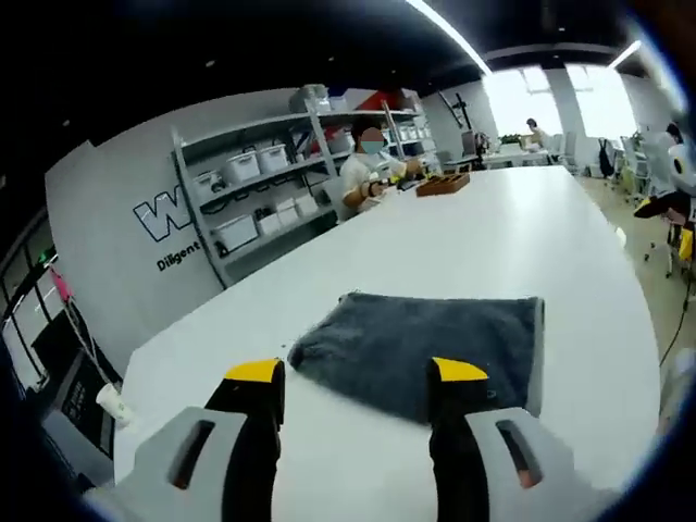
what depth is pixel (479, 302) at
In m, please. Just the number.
0.30

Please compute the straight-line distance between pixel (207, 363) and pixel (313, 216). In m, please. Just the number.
2.15

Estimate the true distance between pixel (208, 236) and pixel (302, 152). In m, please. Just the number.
1.84

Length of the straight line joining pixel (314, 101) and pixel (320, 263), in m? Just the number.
2.50

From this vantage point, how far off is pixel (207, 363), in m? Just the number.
0.40

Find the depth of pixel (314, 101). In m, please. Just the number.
2.29

